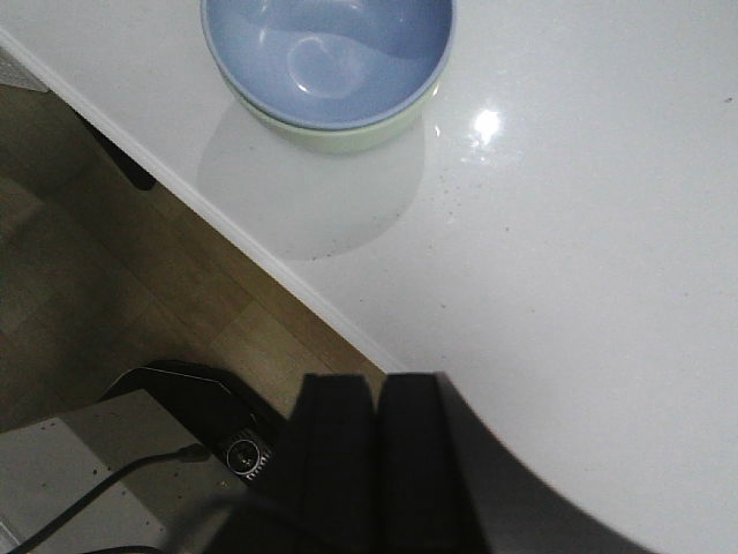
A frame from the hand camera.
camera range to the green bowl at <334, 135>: 297 millimetres
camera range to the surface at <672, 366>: 310 millimetres
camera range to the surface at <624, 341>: 316 millimetres
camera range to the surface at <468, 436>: 90 millimetres
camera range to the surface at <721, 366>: 309 millimetres
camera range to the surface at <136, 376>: 1096 millimetres
